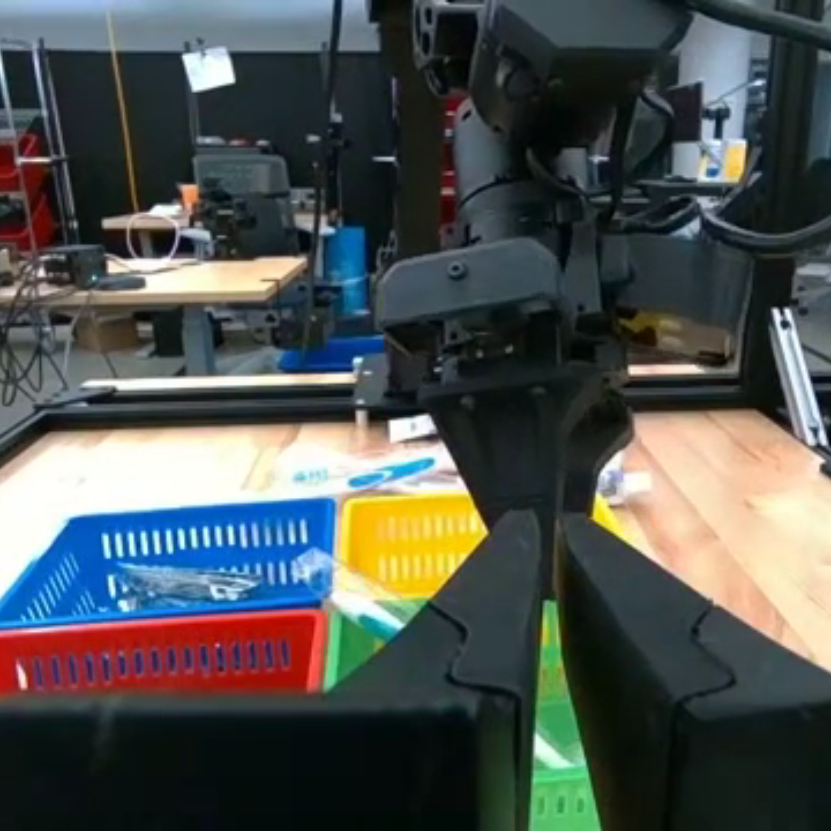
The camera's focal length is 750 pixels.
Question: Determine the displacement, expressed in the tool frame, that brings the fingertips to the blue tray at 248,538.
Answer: left 14.4cm, down 15.1cm, forward 28.1cm

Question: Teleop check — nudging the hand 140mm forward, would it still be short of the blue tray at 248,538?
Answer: yes

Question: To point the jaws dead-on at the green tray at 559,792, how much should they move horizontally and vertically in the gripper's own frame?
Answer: right 1.6cm, down 14.6cm

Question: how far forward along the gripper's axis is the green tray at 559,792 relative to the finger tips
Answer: 9.6cm

